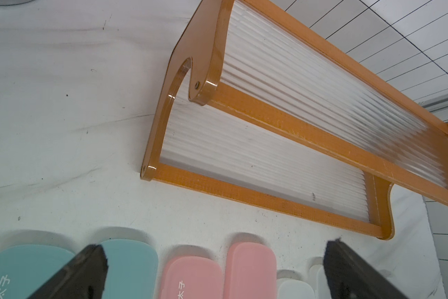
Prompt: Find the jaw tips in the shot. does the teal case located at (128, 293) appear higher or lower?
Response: Lower

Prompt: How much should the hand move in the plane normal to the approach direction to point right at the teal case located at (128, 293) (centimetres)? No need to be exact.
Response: Left 8 centimetres, then down 16 centimetres

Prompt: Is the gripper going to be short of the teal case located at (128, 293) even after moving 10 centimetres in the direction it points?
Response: Nope

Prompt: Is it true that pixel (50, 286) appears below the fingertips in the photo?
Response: Yep

